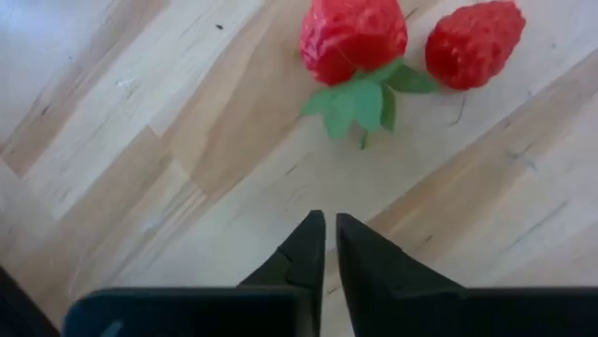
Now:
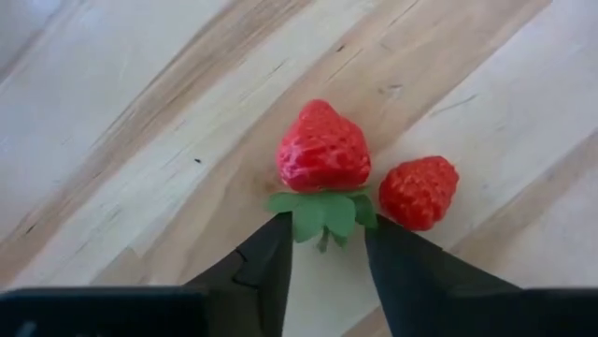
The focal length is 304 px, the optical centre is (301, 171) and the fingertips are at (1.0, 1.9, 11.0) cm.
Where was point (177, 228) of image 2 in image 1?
[198, 104]
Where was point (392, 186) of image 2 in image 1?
[443, 37]
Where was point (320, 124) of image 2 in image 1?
out of view
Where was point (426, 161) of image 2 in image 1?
[487, 7]
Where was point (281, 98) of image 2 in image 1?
out of view
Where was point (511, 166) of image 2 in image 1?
[585, 21]
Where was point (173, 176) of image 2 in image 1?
[193, 45]
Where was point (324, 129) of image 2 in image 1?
out of view
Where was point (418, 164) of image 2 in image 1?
[476, 8]
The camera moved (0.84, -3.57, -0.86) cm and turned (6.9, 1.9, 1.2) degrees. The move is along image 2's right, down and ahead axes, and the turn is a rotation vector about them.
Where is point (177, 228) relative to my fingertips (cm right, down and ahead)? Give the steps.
Match in image 1: (198, 104)
Lens distortion: small
Without the rotation = (198, 104) rotated by (-6.9, -1.9, -1.2) degrees = (188, 143)
Shift in y = 143 - 228 = -85 px
Pixels from centre = 143 - 171 = -28 px
Depth = (focal length · move down - pixels from centre · move ahead) / shift = (304 · (-3.57) - (-28) · (-0.86)) / (-85) = (-1085.28 - 24.08) / (-85) = -1109.36 / (-85) = 13.1 cm
Right of the camera = (x - centre x) · depth / focal length = (177 - 301) · 13.1 / 304 = -5.3 cm
Down from the camera = (y - centre y) · depth / focal length = (228 - 171) · 13.1 / 304 = 2.5 cm
From the fingertips = (right, down, depth) - fingertips = (-5.3, 2.5, 13.1) - (1.0, 1.9, 11.0) = (-6.3, 0.6, 2.1) cm
Between the fingers? no
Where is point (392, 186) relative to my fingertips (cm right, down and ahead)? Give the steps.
Match in image 1: (443, 37)
Lens distortion: small
Without the rotation = (443, 37) rotated by (-6.9, -1.9, -1.2) degrees = (423, 78)
Shift in y = 78 - 186 = -108 px
Pixels from centre = 78 - 171 = -93 px
Depth = (focal length · move down - pixels from centre · move ahead) / shift = (304 · (-3.57) - (-93) · (-0.86)) / (-108) = (-1085.28 - 79.98) / (-108) = -1165.26 / (-108) = 10.8 cm
Right of the camera = (x - centre x) · depth / focal length = (392 - 301) · 10.8 / 304 = 3.2 cm
Down from the camera = (y - centre y) · depth / focal length = (186 - 171) · 10.8 / 304 = 0.5 cm
From the fingertips = (right, down, depth) - fingertips = (3.2, 0.5, 10.8) - (1.0, 1.9, 11.0) = (2.2, -1.4, -0.2) cm
Between the fingers? maybe
